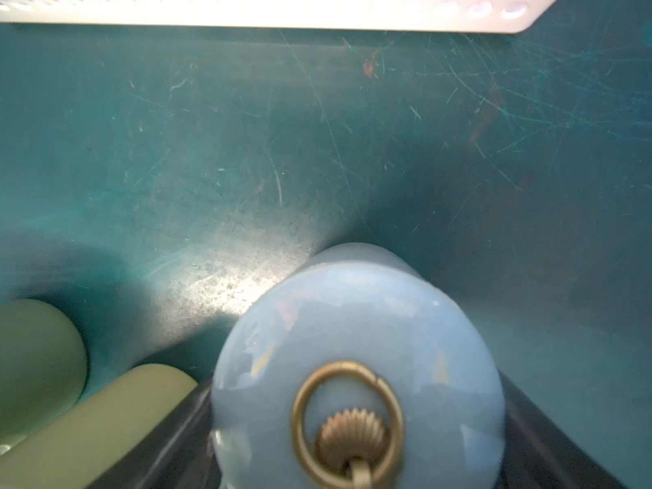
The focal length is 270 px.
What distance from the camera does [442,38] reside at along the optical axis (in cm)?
14.4

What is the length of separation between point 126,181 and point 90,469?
0.455ft

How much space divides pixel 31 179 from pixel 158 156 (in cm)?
8.9

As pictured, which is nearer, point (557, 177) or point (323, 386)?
point (323, 386)

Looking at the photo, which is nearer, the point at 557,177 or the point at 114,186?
the point at 557,177

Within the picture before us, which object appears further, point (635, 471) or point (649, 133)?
point (635, 471)

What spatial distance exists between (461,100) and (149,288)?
218 mm

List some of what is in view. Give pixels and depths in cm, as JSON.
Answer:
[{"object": "desk", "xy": [222, 287], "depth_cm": 17.8}, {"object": "pale-blue ceramic tea canister", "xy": [353, 330], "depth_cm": 7.0}]

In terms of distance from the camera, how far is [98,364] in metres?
0.196

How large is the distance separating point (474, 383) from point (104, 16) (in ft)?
0.818

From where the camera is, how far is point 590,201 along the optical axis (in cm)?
14.3

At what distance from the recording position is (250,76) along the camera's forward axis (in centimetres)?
16.1

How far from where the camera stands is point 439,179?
6.01 inches

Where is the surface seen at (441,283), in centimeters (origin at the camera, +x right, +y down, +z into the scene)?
(6.9, 2.1, 15.9)

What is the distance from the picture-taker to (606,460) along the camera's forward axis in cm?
15.7

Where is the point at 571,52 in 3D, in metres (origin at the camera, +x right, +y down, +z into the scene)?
(0.132, -0.096, 0.135)

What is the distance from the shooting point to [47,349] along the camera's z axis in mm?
174

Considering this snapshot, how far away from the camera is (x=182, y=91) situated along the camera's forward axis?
0.550 feet
